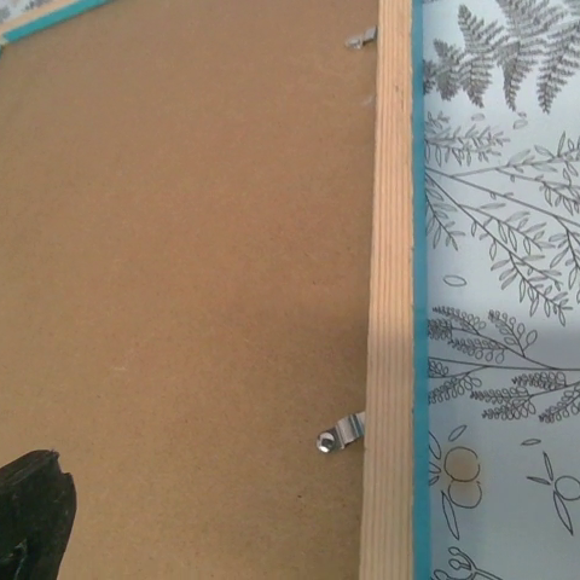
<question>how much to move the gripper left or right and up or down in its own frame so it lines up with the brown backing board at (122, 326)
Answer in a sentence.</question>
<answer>It's 86 millimetres left and 37 millimetres down in the gripper's frame.</answer>
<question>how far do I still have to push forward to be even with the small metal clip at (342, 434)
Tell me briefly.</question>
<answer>Around 57 millimetres to go.</answer>
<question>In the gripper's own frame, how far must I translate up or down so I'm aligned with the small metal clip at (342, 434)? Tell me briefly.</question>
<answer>The gripper should go 37 millimetres down.</answer>
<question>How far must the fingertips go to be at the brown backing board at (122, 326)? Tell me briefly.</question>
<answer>About 155 millimetres.</answer>
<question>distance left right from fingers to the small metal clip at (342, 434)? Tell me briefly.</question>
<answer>For the small metal clip at (342, 434): 7 millimetres right.</answer>
